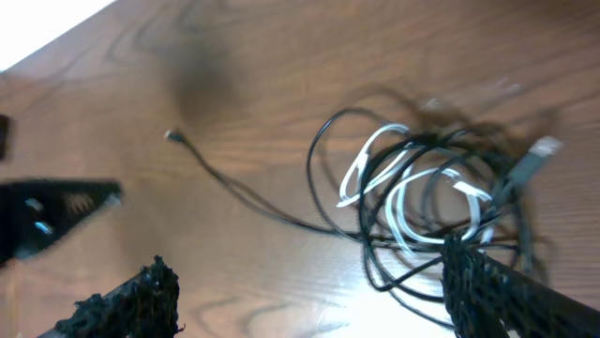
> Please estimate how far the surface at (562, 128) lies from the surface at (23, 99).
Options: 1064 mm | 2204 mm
1064 mm
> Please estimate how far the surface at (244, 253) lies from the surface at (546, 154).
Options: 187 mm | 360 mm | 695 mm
360 mm
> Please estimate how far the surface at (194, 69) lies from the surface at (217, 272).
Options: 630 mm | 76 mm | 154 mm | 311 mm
311 mm
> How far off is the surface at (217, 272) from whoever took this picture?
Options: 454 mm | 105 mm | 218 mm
454 mm
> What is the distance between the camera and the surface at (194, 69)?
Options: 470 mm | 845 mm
470 mm
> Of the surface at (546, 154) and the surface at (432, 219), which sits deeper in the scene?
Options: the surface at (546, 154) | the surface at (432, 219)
the surface at (432, 219)
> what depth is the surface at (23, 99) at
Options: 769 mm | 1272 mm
769 mm
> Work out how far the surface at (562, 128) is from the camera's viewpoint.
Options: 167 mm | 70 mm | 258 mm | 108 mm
258 mm
